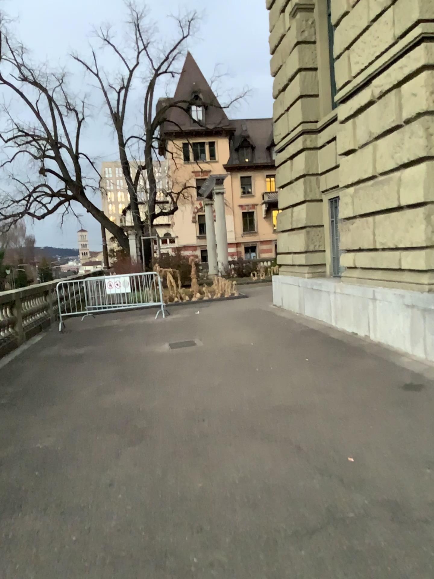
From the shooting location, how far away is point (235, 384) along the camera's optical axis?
196 inches

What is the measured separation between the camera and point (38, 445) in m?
3.86

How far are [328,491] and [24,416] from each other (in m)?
3.09

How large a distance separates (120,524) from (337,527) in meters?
1.17

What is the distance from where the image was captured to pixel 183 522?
258 cm

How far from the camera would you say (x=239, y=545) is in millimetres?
2338

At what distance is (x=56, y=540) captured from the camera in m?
2.56

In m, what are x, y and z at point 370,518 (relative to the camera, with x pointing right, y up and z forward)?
(0.79, -1.21, 2.46)

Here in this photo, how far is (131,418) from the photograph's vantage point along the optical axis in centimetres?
427

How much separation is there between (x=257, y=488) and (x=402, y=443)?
1121 mm

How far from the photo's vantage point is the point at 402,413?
380 cm

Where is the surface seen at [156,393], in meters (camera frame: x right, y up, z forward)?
(-0.62, -1.13, 4.91)

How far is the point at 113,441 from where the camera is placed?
12.5 ft

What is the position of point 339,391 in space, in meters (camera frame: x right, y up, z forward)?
(1.15, -1.01, 4.48)

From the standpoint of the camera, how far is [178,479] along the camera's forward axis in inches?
121
